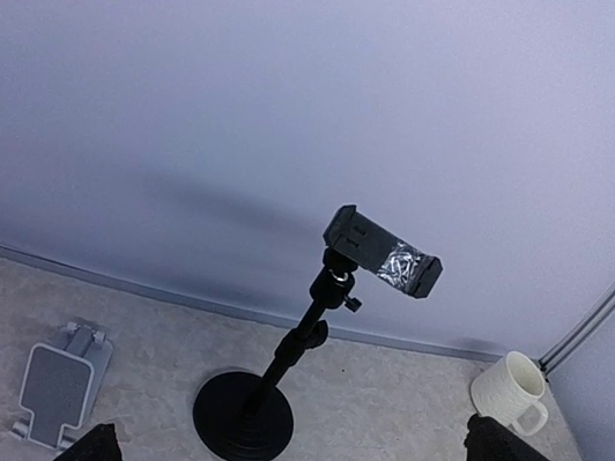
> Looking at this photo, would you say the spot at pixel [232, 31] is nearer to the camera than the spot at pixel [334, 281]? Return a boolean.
false
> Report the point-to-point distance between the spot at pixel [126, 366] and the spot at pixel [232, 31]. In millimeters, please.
about 365 mm
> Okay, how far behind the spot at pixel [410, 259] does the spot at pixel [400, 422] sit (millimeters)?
about 241 mm
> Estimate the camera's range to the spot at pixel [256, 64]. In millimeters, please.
about 376 mm
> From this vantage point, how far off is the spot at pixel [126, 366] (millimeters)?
about 400 mm
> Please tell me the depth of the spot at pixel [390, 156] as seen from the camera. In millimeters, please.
about 454 mm
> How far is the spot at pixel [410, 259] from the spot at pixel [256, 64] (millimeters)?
about 247 mm
